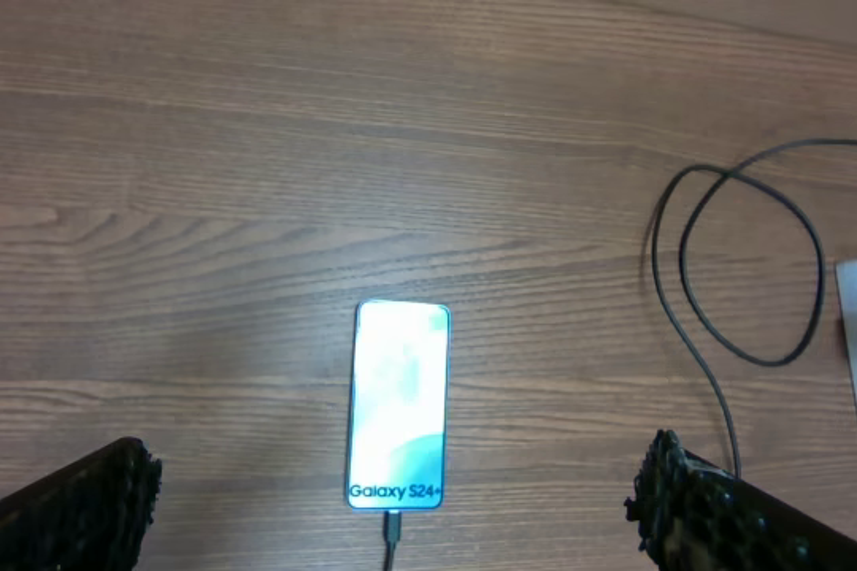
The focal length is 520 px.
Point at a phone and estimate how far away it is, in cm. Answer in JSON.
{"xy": [400, 341], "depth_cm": 41.0}
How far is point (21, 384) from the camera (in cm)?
35.2
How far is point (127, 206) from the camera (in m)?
0.385
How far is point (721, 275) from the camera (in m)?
0.502
